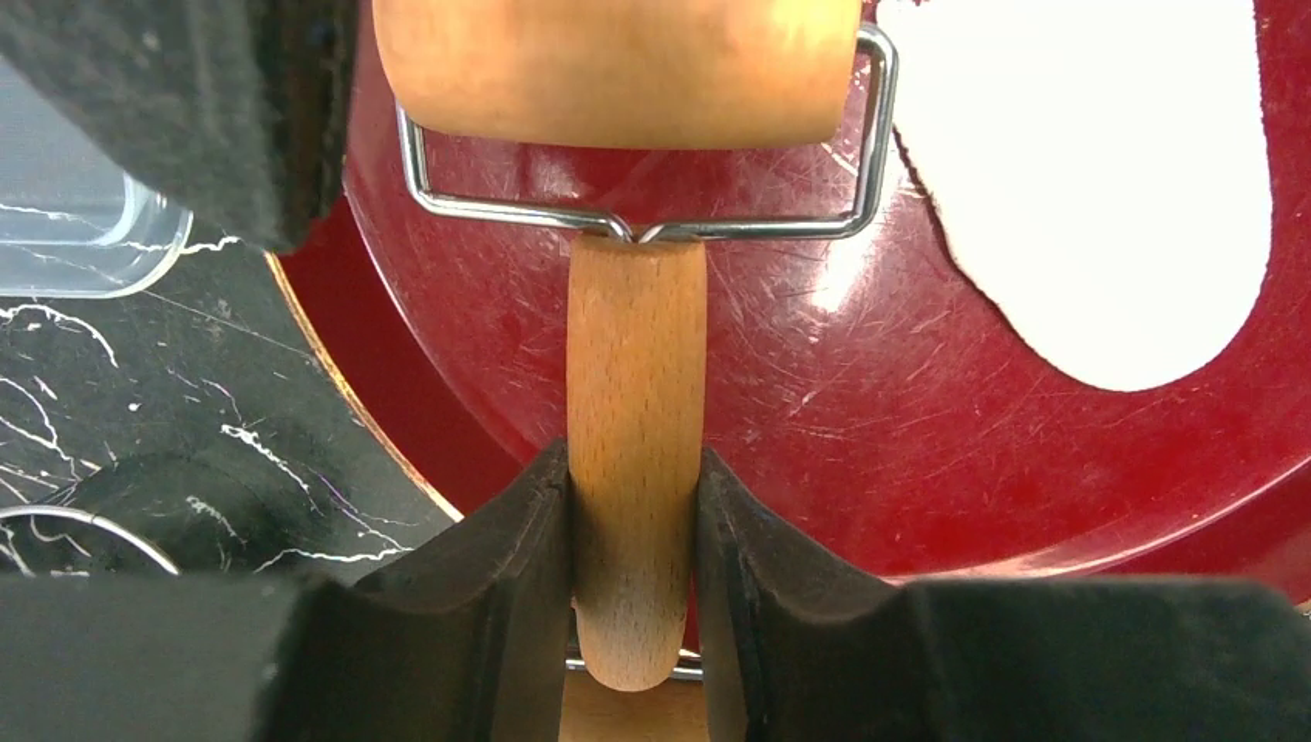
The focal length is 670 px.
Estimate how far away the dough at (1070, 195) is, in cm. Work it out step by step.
Actual size ≈ 7.6 cm
Endpoints: (931, 195), (1270, 195)
Size in the image = 1270 - 931 = 339 px
Distance = focal length × actual size / size in the image = 670 × 7.6 / 339 = 15.0 cm
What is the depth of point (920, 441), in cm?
16.6
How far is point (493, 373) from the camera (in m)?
0.165
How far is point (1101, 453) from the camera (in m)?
0.166
